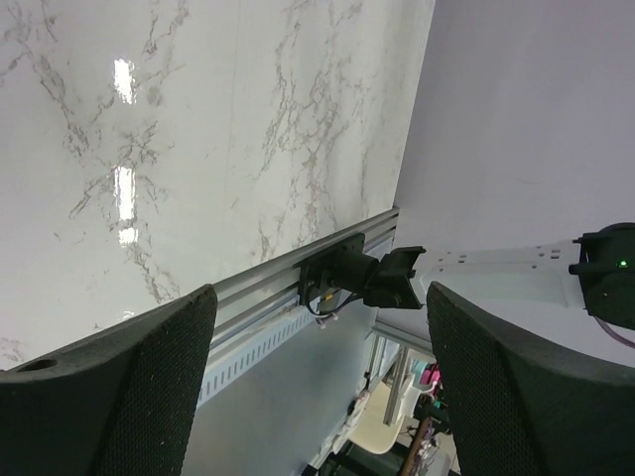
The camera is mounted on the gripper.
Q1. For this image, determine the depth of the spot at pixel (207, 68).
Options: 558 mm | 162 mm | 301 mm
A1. 301 mm

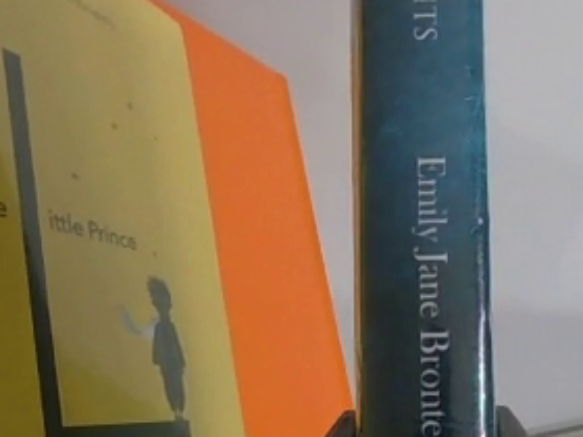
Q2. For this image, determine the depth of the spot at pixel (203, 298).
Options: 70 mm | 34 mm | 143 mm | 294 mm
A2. 294 mm

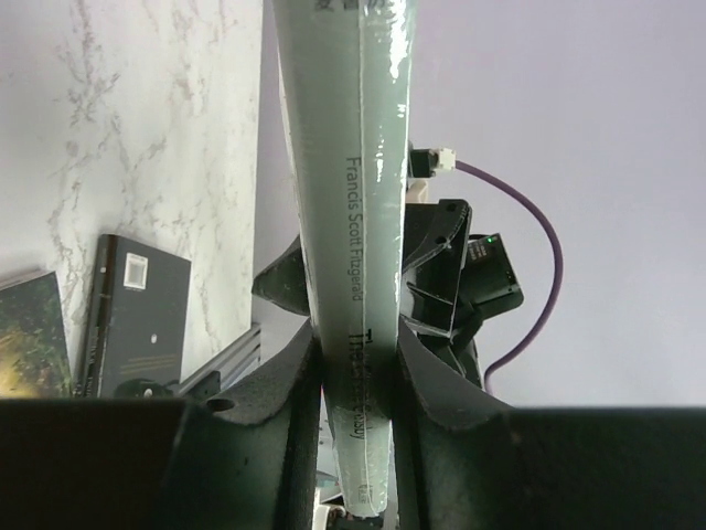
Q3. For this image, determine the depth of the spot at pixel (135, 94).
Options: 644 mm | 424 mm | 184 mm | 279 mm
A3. 424 mm

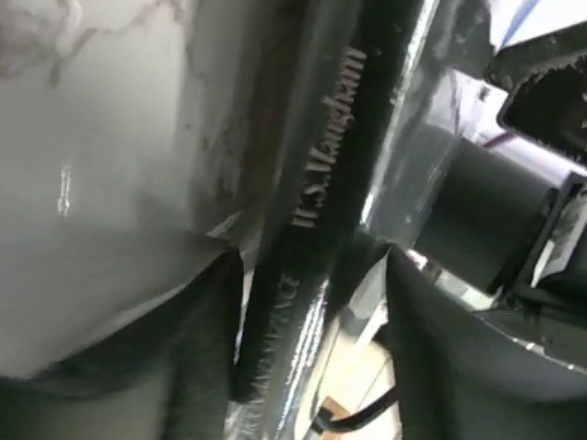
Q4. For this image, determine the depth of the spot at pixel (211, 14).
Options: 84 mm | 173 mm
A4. 84 mm

